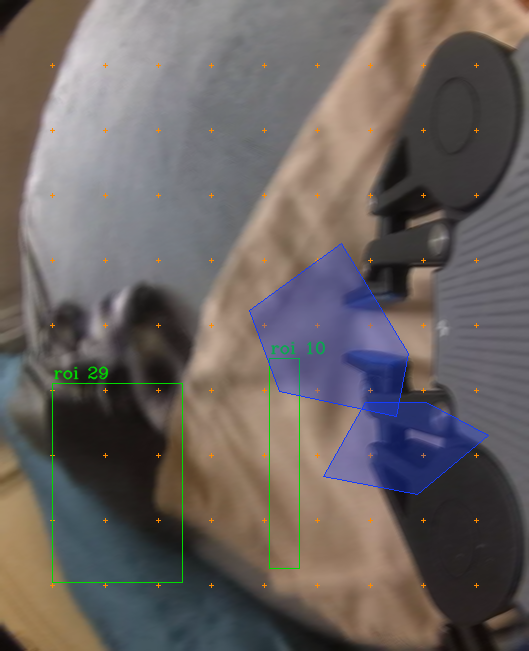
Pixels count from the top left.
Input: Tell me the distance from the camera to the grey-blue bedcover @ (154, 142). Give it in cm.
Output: ~20.9 centimetres
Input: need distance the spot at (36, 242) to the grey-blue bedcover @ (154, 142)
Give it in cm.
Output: ~37.3 centimetres
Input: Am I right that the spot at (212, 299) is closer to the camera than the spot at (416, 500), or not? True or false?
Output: false
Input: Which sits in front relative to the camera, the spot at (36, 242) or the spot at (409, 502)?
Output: the spot at (409, 502)
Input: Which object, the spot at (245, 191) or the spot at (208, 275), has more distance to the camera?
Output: the spot at (208, 275)
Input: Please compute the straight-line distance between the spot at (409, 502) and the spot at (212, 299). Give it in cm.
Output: ~18.8 centimetres
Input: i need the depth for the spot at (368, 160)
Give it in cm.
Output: ~13.9 centimetres
